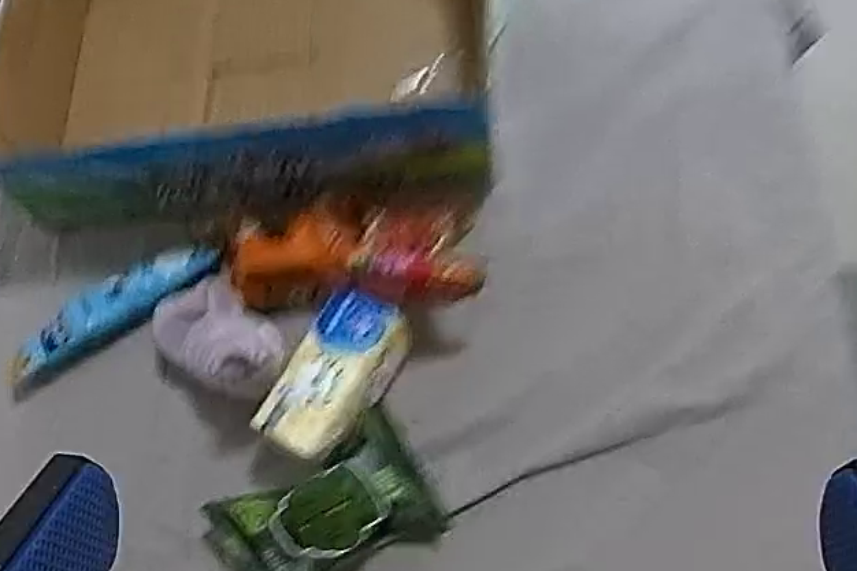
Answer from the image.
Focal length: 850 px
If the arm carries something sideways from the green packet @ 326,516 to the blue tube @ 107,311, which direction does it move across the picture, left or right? Left
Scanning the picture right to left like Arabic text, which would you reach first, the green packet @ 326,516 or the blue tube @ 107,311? The green packet
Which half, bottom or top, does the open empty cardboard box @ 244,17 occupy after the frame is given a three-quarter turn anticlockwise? Top
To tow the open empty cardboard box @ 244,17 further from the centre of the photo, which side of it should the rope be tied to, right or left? Left
